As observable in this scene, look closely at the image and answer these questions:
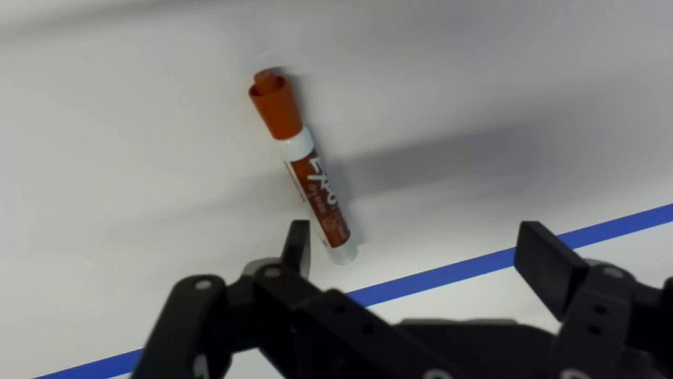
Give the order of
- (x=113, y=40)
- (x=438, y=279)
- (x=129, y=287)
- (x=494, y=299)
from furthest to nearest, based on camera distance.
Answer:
(x=494, y=299) > (x=438, y=279) > (x=129, y=287) > (x=113, y=40)

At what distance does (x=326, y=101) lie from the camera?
0.183m

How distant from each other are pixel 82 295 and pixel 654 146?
0.363 meters

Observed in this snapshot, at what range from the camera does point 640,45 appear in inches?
7.89

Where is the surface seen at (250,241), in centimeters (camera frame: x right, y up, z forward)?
(-5.2, -3.0, 22.7)

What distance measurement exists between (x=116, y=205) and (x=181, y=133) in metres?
0.054

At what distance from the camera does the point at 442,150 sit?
215 millimetres

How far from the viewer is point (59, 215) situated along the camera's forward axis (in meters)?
0.190

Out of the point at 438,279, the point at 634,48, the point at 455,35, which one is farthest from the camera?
the point at 438,279

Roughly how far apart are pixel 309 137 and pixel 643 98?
0.638 ft

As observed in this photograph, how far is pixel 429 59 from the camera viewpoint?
0.594 ft

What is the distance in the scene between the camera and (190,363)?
0.081 m

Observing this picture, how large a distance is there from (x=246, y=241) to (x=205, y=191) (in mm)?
43

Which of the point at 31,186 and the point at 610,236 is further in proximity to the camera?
the point at 610,236

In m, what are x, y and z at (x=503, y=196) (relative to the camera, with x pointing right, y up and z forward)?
(0.106, -0.003, 0.248)

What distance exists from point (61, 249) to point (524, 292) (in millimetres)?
326

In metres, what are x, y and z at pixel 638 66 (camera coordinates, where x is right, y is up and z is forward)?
(0.161, 0.067, 0.208)

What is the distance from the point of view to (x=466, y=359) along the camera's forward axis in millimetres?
84

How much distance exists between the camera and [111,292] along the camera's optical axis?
0.749ft

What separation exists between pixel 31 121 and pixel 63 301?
0.118 m

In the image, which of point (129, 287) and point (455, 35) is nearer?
point (455, 35)

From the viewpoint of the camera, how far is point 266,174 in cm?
20.1

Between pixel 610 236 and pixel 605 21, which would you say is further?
pixel 610 236
